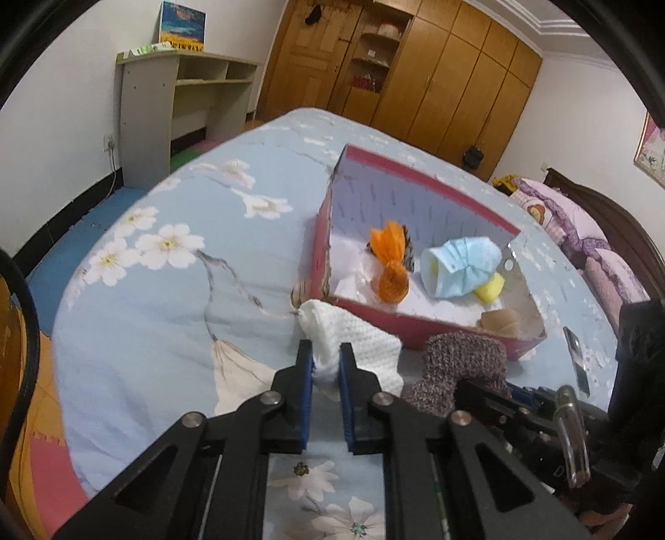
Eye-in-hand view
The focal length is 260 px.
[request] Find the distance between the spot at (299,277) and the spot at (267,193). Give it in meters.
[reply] around 0.144 m
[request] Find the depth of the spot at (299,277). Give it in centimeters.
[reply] around 22.0 cm
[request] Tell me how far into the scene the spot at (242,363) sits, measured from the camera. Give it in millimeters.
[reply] around 157 mm
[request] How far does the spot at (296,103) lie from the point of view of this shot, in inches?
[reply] around 104.6 in
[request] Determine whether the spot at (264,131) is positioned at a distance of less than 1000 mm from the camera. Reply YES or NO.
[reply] YES
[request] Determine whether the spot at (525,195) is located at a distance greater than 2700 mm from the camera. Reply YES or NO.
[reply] NO
